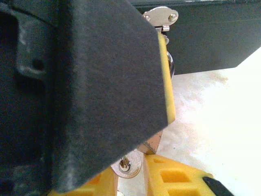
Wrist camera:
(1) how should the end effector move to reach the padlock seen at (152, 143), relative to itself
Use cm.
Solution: Right by 1.0 cm, up by 1.9 cm and back by 0.8 cm.
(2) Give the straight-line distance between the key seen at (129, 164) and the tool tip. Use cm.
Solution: About 1.7 cm.
